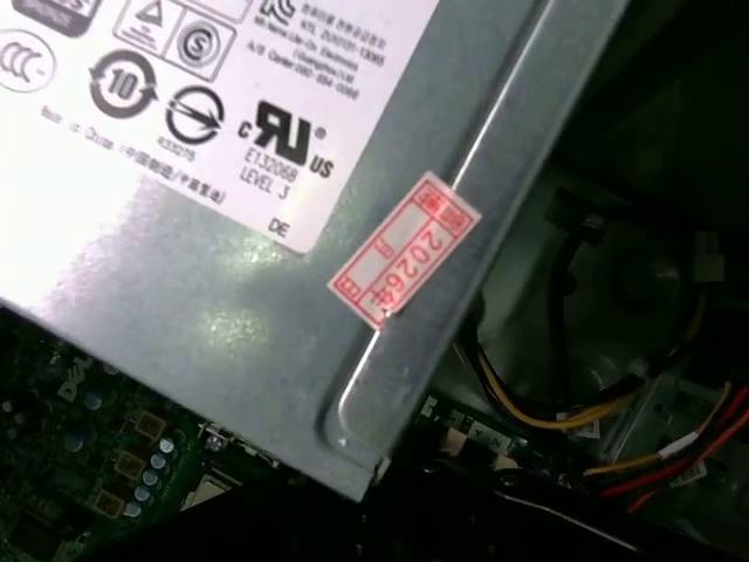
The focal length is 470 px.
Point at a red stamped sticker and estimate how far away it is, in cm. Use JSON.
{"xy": [417, 237], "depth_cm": 4.5}
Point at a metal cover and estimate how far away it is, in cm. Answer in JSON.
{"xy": [217, 316], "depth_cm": 4.6}
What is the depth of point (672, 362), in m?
0.159
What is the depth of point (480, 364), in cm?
17.0
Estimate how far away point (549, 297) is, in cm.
19.4
